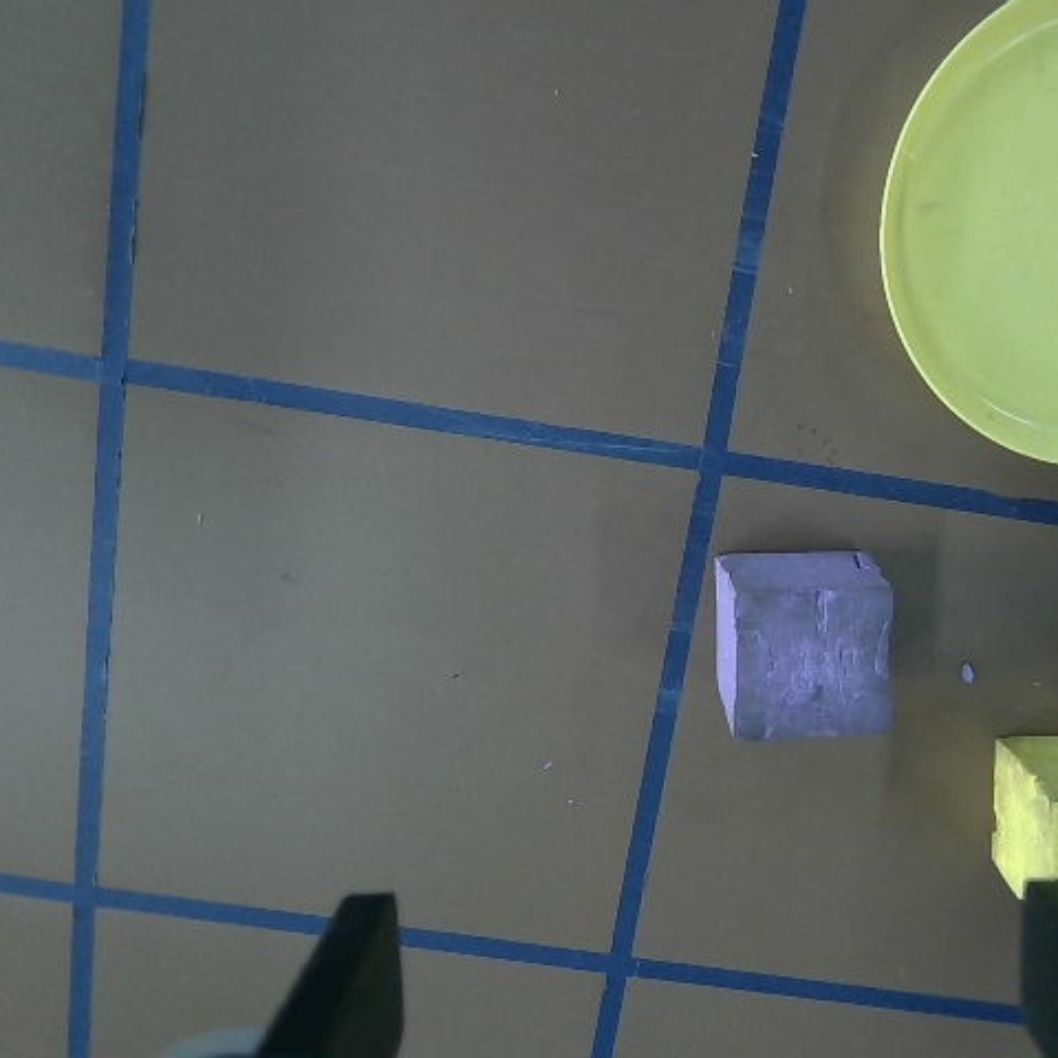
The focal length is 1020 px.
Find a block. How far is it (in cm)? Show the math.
Pixel: (805, 618)
Edges: (802, 554), (806, 737)
Apparent size = sqrt((806 - 802)**2 + (737 - 554)**2) = 183 px
Actual size ~ 7.3 cm
Depth = focal length * actual size / apparent size = 1020 * 7.3 / 183 = 40.7 cm
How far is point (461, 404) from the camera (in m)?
0.414
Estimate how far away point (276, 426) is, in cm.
41.5
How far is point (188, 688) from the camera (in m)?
0.440
